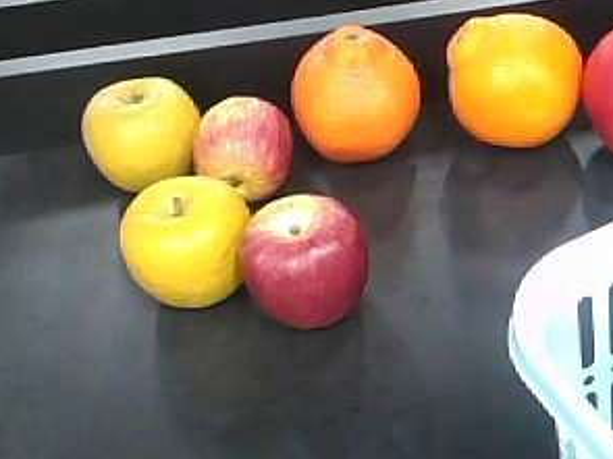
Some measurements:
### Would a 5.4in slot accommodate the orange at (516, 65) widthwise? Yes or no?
yes

